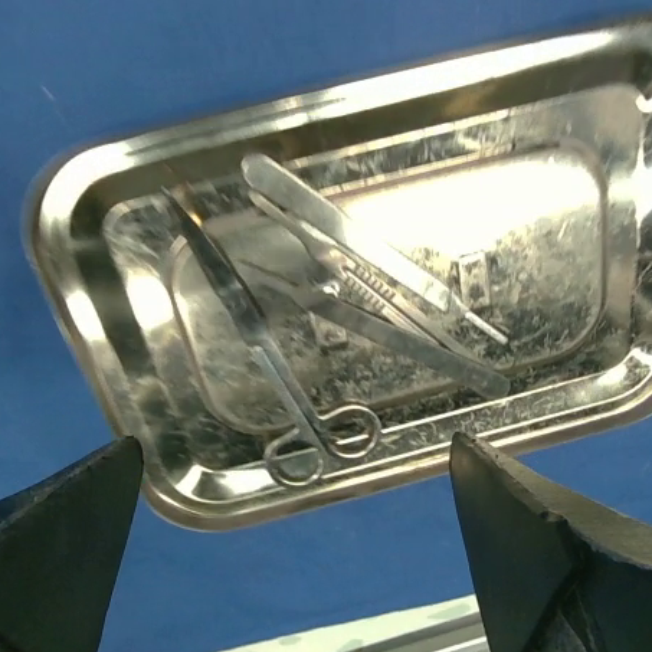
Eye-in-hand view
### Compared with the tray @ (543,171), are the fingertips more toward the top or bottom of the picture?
Bottom.

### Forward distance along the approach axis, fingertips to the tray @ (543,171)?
0.11 m.

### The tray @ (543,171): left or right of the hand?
Right.

